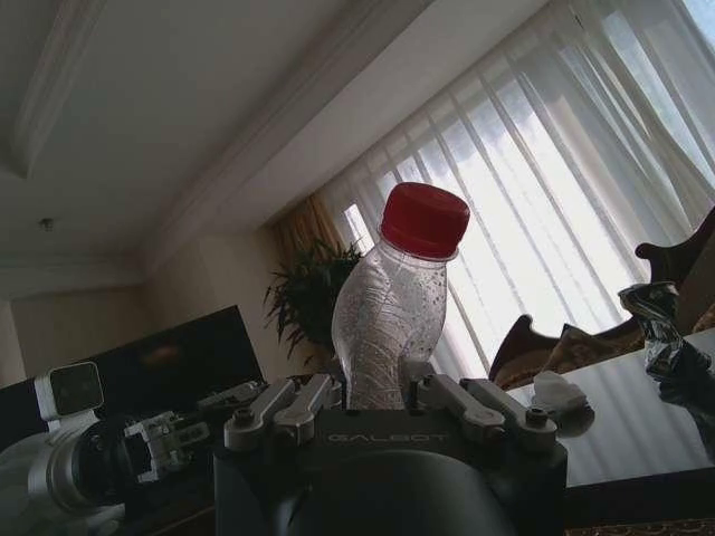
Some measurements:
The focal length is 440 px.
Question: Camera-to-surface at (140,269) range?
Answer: 3.17 metres

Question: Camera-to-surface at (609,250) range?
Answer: 2.18 metres

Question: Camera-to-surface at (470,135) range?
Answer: 2.55 metres

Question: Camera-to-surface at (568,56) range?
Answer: 2.21 metres

